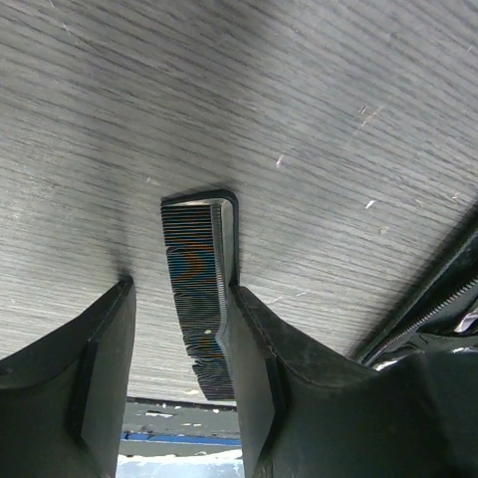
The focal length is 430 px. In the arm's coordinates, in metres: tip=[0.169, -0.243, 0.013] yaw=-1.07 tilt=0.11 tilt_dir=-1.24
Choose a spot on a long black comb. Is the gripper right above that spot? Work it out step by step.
Long black comb: pixel (197, 214)
Going straight down, the gripper lands at: (177, 290)
Gap right in the picture: about 0.005 m
Gap up in the picture: about 0.039 m
Picture right, in the arm's axes = (cos(yaw), sin(yaw)) = (cos(-1.07), sin(-1.07)) = (0.480, -0.877)
Picture up, in the arm's axes = (-sin(yaw), cos(yaw)) = (0.877, 0.480)
Move = gap right * picture right + gap up * picture up = 0.005 * (0.480, -0.877) + 0.039 * (0.877, 0.480) = (0.037, 0.014) m
Goal = tip + move = (0.169, -0.243) + (0.037, 0.014) = (0.206, -0.229) m
Length of the move = sqrt(0.037^2 + 0.014^2) = 0.040 m
Lined up (within 0.02 m)? 0.040 >= 0.02, so no
